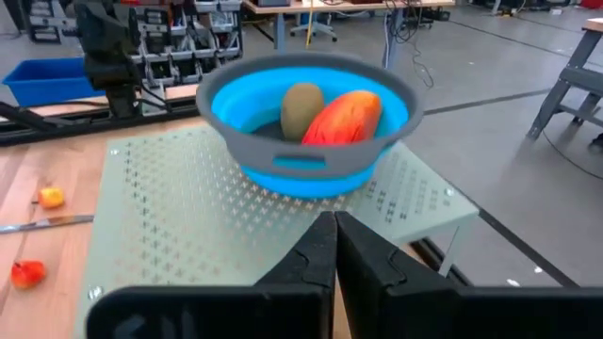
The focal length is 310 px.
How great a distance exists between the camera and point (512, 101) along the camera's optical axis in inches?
116.87

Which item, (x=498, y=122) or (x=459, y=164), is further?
(x=498, y=122)

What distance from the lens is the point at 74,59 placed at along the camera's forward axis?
6.875 ft

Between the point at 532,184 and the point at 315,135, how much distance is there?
2.233 meters

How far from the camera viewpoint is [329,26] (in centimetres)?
448.2

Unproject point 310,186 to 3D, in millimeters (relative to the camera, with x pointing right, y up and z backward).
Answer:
(7, -13, -251)

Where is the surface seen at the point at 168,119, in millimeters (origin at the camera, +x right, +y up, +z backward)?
(-298, 116, -674)

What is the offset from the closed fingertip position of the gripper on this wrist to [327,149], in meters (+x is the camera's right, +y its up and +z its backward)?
(0.006, 0.033, -0.088)

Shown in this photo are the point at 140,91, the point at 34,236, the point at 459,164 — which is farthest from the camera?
the point at 459,164

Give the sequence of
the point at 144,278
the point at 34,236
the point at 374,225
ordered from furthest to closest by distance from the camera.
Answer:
1. the point at 34,236
2. the point at 374,225
3. the point at 144,278

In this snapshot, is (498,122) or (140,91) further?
(498,122)

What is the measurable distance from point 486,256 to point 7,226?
1712 millimetres

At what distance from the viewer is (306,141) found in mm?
271

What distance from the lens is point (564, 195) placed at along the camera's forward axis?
1855 mm

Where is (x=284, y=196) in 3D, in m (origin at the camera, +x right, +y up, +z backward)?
(-0.017, -0.023, -0.278)

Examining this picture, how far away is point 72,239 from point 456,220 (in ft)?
1.574

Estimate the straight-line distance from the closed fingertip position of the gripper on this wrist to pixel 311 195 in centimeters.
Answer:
15.4

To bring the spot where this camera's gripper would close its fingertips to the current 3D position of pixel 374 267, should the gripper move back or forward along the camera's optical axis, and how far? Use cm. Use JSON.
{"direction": "back", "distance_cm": 4.5}

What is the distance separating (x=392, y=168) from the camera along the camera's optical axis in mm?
320

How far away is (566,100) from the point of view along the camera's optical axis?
2.371m

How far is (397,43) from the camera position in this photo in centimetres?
296.6

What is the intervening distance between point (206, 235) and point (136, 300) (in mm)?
215

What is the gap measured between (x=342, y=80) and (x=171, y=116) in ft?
1.546

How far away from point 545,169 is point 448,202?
2.365m

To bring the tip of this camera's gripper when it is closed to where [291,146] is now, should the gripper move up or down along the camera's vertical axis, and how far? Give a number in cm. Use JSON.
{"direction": "up", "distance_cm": 3.5}

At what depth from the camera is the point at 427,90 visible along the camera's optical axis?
3.087 meters

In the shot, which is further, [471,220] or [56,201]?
[56,201]
